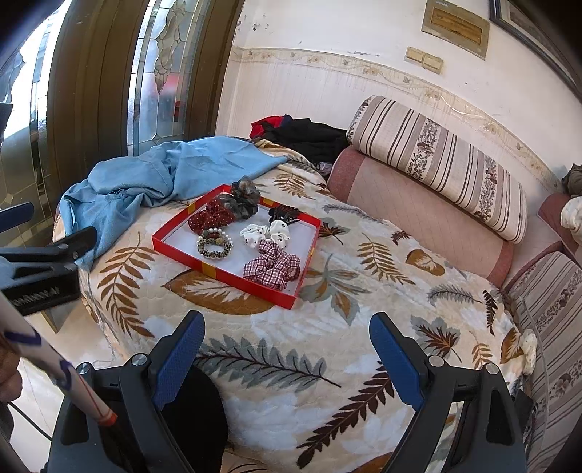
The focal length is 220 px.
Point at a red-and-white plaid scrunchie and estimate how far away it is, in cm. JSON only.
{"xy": [275, 266], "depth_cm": 35.0}
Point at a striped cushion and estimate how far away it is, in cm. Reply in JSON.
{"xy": [386, 130], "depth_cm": 61.9}
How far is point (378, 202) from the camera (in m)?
0.717
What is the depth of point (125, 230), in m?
0.358
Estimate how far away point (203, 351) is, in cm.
25.0
